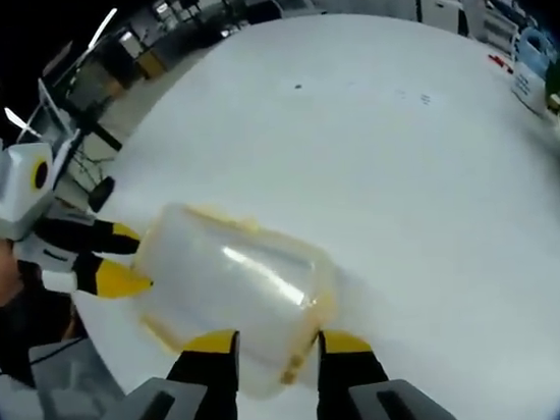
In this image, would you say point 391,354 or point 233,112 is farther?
point 233,112

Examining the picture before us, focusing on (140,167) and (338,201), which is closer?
(338,201)

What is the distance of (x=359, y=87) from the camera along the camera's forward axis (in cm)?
29.6

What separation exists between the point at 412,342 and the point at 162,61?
16.908ft

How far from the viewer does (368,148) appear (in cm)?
23.9

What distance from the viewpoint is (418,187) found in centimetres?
19.9

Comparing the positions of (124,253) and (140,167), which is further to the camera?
(140,167)

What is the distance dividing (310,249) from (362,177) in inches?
3.86

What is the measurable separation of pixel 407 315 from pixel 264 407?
0.164 metres

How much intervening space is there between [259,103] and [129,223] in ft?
1.026

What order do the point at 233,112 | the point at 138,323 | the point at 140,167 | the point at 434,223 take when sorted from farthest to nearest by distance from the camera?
the point at 140,167 → the point at 233,112 → the point at 138,323 → the point at 434,223

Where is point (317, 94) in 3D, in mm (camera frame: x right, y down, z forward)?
(60, -190, 313)

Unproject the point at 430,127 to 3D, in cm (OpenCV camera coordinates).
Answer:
(20.3, -11.7, 22.6)

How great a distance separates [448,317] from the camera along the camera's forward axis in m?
0.135

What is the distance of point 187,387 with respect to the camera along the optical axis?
0.154 ft

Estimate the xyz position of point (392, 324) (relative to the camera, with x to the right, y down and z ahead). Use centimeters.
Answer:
(10.1, 9.9, 15.2)

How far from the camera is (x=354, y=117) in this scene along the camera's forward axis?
0.876ft

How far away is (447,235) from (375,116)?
7.16 inches

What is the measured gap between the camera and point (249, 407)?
14.7 centimetres

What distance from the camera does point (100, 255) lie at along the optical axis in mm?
321

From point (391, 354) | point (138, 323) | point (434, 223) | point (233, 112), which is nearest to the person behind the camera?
point (391, 354)

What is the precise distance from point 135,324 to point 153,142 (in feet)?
1.269

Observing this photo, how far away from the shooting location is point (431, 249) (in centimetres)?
16.9
